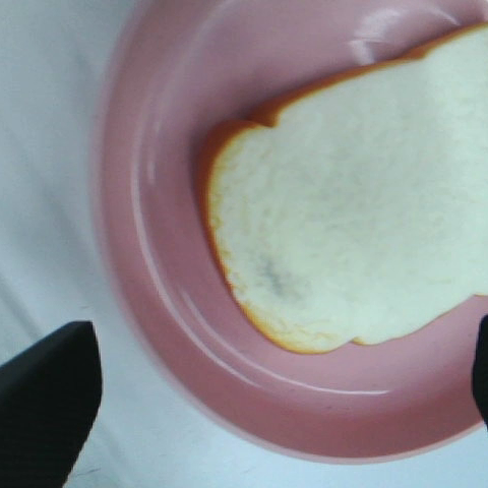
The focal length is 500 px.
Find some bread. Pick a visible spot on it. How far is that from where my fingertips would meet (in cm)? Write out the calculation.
Where the fingertips would meet: at (286, 353), depth ≈ 12.1 cm
Bread: at (368, 203), depth ≈ 18.1 cm
Ahead = object depth - fingertip depth = 18.1 - 12.1 = 6.0 cm
Right of the fingertips ≈ 3.0 cm
Down from the fingertips ≈ -3.8 cm
Straight-line distance = sqrt(ahead^2 + right^2 + down^2) = sqrt(6.0^2 + 3.0^2 + (-3.8)^2) = 7.7 cm
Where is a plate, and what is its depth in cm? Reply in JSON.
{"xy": [194, 63], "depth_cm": 17.7}
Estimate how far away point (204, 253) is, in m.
0.192
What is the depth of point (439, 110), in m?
0.184
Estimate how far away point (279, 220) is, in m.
0.175
